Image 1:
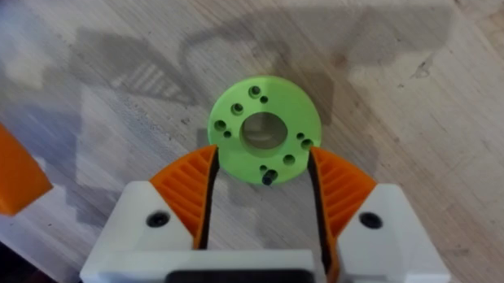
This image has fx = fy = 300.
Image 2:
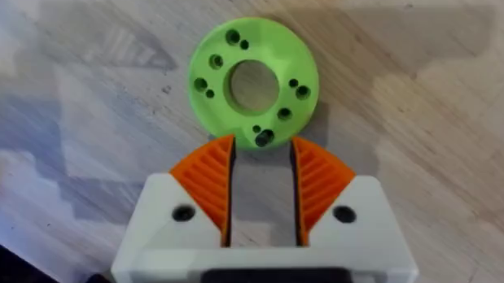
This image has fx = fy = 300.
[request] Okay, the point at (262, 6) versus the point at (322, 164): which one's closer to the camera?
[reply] point at (322, 164)
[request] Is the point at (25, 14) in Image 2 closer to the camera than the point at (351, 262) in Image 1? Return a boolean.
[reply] false
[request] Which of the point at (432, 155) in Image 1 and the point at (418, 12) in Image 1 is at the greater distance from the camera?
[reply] point at (432, 155) in Image 1
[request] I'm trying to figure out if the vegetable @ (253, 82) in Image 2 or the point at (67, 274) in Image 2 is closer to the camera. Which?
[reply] vegetable @ (253, 82) in Image 2
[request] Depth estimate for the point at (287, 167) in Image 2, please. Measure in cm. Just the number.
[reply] 23.4
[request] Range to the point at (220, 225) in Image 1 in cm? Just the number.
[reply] 28.8
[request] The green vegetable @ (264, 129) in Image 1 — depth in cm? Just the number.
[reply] 24.8
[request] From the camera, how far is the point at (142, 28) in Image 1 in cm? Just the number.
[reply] 22.7
